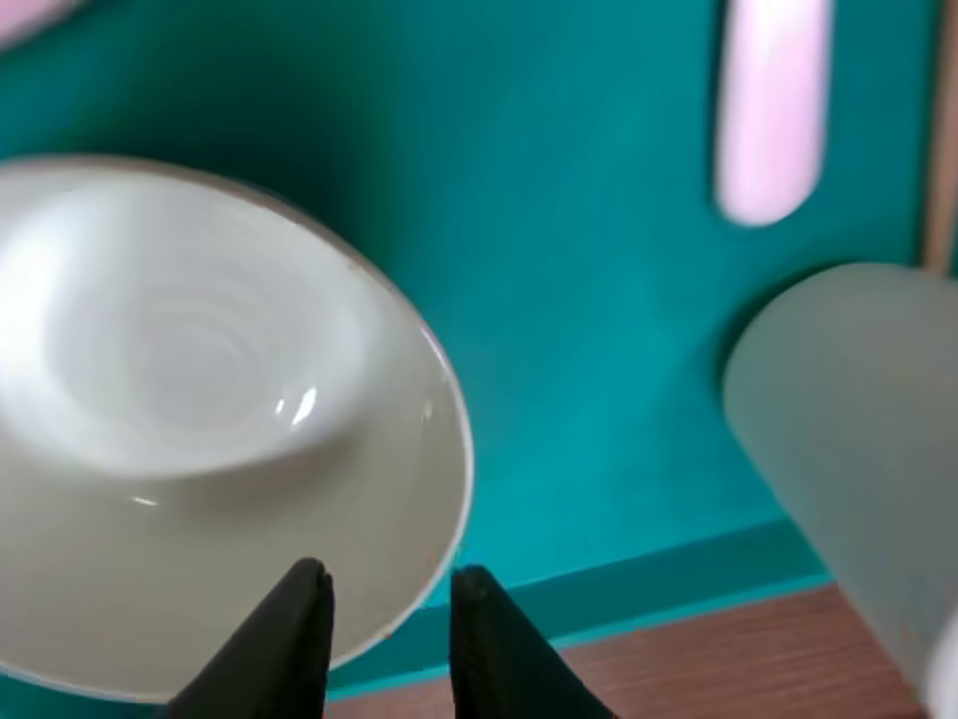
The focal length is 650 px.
Tell me if the white cup is further right than the fingers. True or false?
Answer:
True.
Am I, at my fingertips, closer than 6 inches to the small white bowl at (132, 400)? True or false?
Answer:
True.
What is the remaining forward travel for the fingers to reach the white cup, in inches?
Answer:
1.0 inches.
